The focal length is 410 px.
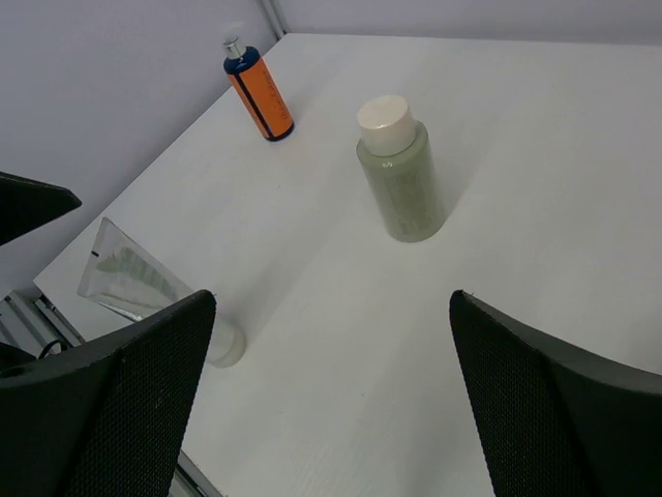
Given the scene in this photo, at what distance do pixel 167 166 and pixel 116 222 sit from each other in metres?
0.133

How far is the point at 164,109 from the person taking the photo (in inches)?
29.93

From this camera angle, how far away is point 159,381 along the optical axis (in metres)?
0.105

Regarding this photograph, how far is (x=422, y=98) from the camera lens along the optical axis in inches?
23.32

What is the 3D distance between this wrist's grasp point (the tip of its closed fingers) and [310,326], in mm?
292

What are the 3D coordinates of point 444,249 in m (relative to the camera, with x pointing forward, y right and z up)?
(0.433, 0.116, 0.003)

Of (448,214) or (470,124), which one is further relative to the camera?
(470,124)

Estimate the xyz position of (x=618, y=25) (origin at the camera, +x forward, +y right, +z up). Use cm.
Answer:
(53.0, 37.4, 29.9)

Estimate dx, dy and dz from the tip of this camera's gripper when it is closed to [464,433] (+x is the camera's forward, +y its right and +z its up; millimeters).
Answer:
(176, 106, -130)

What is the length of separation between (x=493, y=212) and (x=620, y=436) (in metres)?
0.403

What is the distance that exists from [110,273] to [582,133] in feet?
1.656

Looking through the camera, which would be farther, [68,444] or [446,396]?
[446,396]

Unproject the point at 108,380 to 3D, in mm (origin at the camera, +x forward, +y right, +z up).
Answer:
(81, -46, -26)

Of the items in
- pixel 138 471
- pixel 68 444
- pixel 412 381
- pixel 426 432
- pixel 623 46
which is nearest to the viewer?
pixel 68 444

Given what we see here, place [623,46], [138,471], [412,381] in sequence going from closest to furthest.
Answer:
[138,471] → [412,381] → [623,46]

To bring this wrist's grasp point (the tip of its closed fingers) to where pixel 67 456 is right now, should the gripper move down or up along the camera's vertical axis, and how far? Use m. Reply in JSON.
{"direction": "down", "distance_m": 0.019}

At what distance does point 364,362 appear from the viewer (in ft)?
1.278

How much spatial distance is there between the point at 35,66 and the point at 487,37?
695mm

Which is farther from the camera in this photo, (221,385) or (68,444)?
(221,385)

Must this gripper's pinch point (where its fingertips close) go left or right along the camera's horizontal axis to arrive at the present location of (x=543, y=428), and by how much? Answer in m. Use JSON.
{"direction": "right", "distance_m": 0.045}

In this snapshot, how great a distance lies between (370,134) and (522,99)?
284mm

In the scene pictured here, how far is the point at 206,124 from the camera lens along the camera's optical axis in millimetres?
767

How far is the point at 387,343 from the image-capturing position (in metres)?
0.393

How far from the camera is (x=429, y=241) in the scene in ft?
1.456

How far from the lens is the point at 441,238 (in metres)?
0.442

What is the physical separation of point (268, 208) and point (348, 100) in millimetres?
232

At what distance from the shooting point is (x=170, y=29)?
28.26 inches
